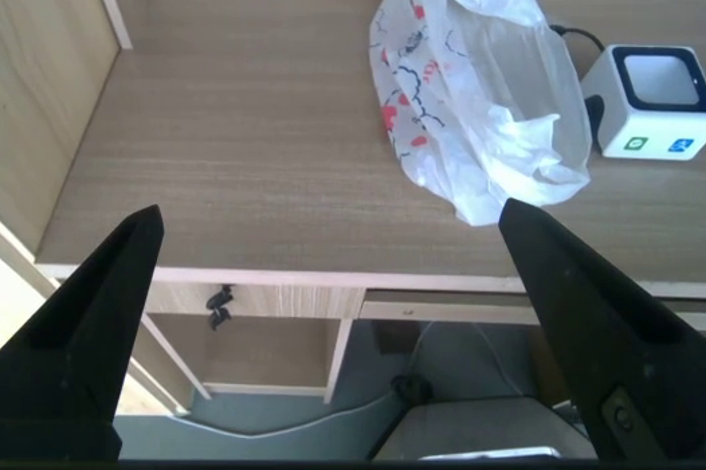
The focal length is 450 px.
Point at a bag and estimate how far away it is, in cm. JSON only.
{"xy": [477, 108], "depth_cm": 34.1}
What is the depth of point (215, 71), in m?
0.543
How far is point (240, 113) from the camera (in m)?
0.504
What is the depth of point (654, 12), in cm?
63.0
